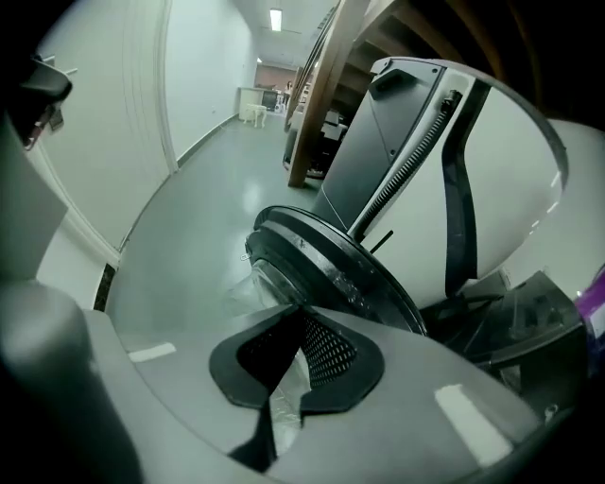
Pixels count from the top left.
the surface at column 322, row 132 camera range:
1162 mm
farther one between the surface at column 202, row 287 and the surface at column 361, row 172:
the surface at column 202, row 287
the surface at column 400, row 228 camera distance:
326 mm
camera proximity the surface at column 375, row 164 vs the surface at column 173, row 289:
the surface at column 375, row 164
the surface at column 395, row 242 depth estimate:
344 mm
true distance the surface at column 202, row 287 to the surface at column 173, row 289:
174 mm
